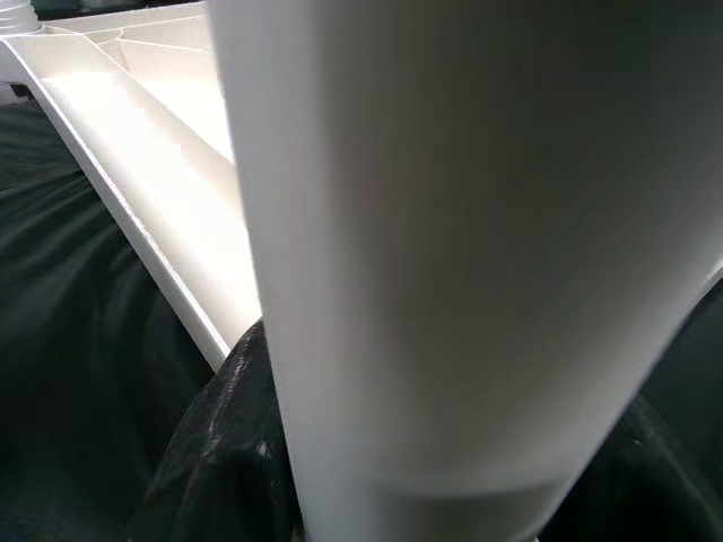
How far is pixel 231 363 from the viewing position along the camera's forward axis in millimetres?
69

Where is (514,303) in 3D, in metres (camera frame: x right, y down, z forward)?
(0.018, 0.004, 0.054)

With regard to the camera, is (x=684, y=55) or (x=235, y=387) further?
(x=235, y=387)

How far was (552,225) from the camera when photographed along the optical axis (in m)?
0.05

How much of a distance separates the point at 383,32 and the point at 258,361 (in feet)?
0.15

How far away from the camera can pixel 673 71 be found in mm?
42

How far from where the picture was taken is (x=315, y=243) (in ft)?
0.18

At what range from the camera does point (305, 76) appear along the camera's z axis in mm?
46

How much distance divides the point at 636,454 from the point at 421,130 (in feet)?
0.17

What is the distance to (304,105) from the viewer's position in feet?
0.16

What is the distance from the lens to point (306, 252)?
0.06 m

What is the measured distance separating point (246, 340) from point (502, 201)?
0.05 meters

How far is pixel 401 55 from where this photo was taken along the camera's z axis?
1.65 inches

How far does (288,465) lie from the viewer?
0.06m

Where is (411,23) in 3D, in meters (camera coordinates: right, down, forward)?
(0.005, -0.022, 0.040)

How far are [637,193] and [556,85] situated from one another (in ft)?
0.05

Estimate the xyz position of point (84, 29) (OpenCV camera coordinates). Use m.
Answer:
(-0.204, -0.175, 0.336)
